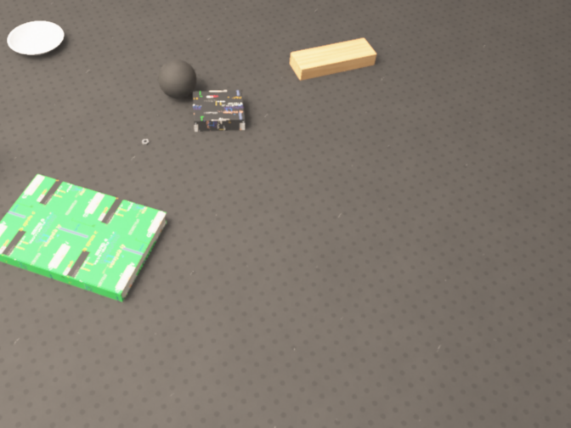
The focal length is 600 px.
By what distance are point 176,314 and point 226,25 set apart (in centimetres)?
65.7

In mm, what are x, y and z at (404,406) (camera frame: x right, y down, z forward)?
(143, 234, 745)

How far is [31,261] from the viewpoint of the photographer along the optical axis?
0.803m

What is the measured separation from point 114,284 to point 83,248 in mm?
77

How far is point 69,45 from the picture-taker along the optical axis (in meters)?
1.133

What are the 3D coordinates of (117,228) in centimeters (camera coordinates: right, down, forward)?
(-24.0, 2.0, 85.0)

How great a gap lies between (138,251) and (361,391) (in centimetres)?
34.9

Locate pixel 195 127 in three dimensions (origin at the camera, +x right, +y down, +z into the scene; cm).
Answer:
(-15.1, -14.5, 100.5)

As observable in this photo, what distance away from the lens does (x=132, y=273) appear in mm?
806

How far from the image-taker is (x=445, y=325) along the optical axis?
820 mm

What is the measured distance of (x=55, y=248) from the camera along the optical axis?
82.0cm

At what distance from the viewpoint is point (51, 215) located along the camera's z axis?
2.804ft

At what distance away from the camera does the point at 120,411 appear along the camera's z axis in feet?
2.326

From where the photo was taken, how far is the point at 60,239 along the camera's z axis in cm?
83.0

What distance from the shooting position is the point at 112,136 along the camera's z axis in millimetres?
991

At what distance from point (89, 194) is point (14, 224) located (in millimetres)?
113
